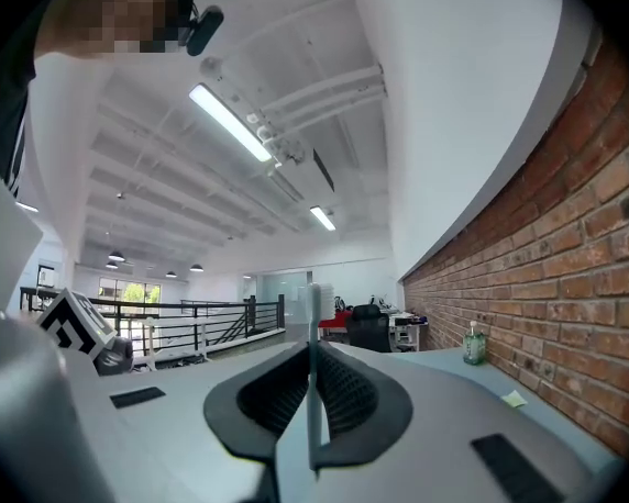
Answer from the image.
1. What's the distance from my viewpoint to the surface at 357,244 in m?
4.85 m
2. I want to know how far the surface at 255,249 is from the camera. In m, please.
6.08 m
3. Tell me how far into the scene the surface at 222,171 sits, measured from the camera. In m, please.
2.83 m
